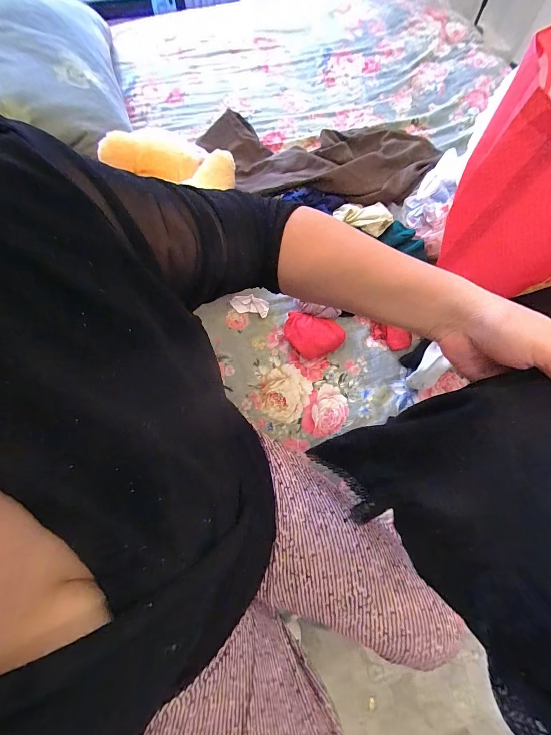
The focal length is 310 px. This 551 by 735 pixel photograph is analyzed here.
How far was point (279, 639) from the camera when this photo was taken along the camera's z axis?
1.521 ft

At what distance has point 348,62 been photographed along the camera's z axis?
3.007 feet

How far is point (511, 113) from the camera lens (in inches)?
14.13

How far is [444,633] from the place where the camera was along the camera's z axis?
40.9cm

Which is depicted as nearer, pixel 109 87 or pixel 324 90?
pixel 109 87

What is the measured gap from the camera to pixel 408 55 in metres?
0.952

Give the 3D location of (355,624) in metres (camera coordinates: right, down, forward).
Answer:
(0.105, 0.336, 0.411)

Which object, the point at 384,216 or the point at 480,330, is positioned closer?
the point at 480,330

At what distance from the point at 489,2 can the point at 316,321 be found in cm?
211.6

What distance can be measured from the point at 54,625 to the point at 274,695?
0.395 meters

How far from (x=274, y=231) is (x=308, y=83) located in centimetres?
95.4

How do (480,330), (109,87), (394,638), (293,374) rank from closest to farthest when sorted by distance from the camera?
(480,330) → (394,638) → (293,374) → (109,87)

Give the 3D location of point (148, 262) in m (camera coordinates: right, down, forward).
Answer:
(-0.084, -0.069, 0.207)

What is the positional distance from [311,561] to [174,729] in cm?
23.7

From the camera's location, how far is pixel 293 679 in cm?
44.1

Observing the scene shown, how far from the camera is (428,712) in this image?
76.8cm

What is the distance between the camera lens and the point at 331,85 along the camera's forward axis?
904 mm

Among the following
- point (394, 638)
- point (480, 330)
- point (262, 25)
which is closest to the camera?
point (480, 330)

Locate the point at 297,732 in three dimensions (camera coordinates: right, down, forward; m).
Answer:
(0.029, 0.468, 0.404)

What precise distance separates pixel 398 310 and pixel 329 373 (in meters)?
0.296

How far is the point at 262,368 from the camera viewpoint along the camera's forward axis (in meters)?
0.594

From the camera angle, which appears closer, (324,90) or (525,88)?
(525,88)

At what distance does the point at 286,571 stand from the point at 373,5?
176.7 cm
